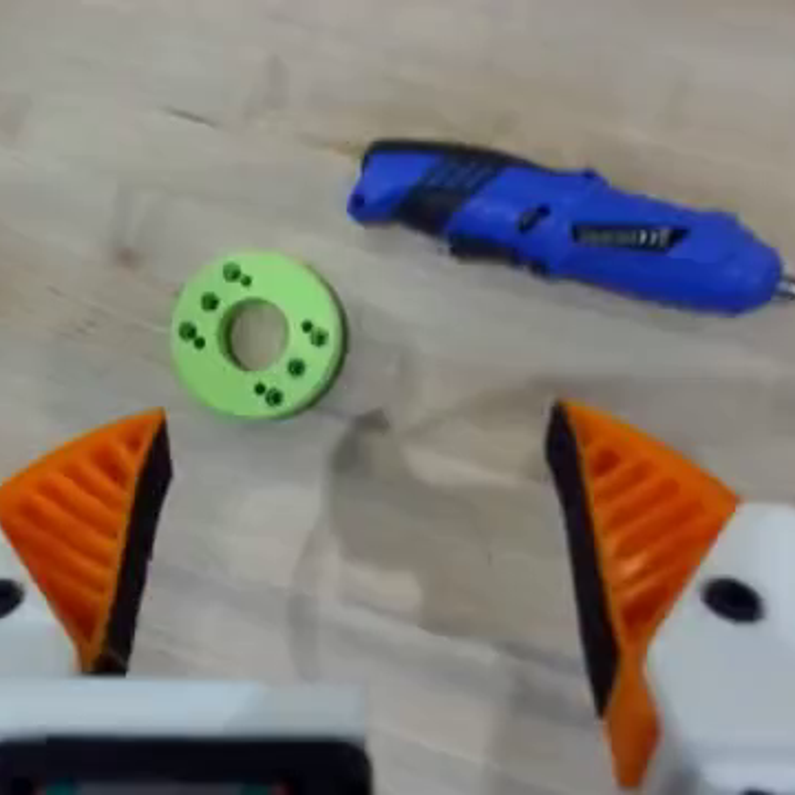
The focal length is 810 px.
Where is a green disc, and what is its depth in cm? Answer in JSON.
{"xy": [257, 338], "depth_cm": 42.9}
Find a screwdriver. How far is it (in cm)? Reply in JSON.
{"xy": [562, 221], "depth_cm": 37.4}
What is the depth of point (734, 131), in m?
0.41
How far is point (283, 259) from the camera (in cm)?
41.2
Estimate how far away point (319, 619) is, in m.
0.42
